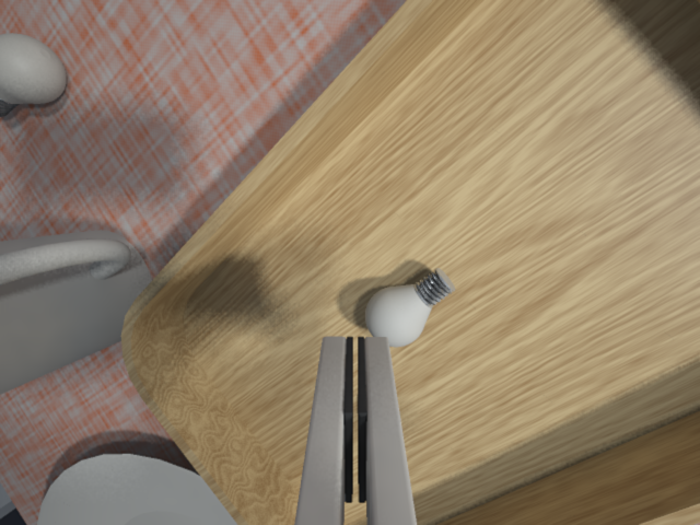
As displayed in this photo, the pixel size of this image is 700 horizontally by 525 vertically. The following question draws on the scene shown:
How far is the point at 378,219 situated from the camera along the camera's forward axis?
6.40 inches

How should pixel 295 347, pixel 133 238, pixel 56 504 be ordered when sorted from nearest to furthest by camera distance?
1. pixel 295 347
2. pixel 133 238
3. pixel 56 504

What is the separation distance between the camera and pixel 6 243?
16.7 cm

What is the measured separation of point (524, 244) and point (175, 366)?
182 millimetres

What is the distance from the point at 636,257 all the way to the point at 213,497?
239mm

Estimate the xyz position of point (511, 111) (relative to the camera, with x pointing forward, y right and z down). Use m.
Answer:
(0.139, 0.061, -0.058)

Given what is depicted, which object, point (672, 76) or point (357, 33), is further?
point (357, 33)

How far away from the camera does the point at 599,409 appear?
0.15 meters

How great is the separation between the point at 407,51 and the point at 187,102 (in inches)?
4.55

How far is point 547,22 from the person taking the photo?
131 mm

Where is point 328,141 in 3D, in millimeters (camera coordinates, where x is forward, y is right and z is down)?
(149, -9, -49)

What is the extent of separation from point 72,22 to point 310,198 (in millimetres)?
164

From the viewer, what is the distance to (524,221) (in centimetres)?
14.5

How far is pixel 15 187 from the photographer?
232 mm

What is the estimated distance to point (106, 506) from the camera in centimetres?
25.1

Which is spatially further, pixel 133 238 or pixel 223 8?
pixel 133 238

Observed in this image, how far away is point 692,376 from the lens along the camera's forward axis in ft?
0.45
